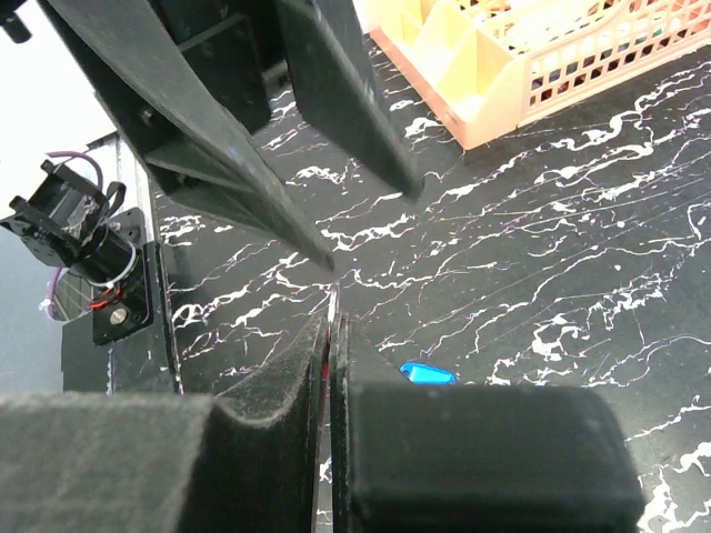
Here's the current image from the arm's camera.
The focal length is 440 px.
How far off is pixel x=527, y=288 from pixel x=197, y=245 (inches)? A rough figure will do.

15 inches.

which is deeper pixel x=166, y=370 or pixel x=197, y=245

Pixel x=197, y=245.

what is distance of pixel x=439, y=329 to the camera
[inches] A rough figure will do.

15 inches.

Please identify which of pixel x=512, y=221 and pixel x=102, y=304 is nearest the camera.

Pixel x=512, y=221.

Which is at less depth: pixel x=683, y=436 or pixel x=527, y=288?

Pixel x=683, y=436.

